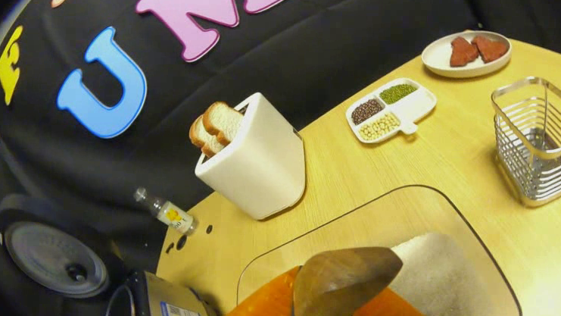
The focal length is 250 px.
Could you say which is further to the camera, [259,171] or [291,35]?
[291,35]

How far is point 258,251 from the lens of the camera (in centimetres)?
38.8

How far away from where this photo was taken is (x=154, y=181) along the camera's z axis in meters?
0.735

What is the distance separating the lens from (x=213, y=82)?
1.957 feet

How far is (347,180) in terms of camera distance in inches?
14.50

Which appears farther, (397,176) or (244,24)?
(244,24)

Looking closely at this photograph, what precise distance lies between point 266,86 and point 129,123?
1.413 ft

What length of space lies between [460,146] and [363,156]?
0.525 ft

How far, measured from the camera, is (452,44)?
391 mm

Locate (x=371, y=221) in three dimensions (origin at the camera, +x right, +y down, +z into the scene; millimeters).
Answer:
(113, 92, 282)

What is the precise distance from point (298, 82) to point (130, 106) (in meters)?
0.495

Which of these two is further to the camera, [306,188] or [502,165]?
[306,188]

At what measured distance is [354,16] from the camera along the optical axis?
1.740ft

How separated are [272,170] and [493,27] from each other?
3.107 ft

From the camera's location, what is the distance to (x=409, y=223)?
0.787 ft

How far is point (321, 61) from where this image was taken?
23.41 inches

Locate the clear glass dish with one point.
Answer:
(500, 296)

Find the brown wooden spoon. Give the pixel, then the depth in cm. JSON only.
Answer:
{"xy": [346, 283], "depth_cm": 7.0}

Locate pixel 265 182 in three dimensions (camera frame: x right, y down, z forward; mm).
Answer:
(-24, 42, 375)
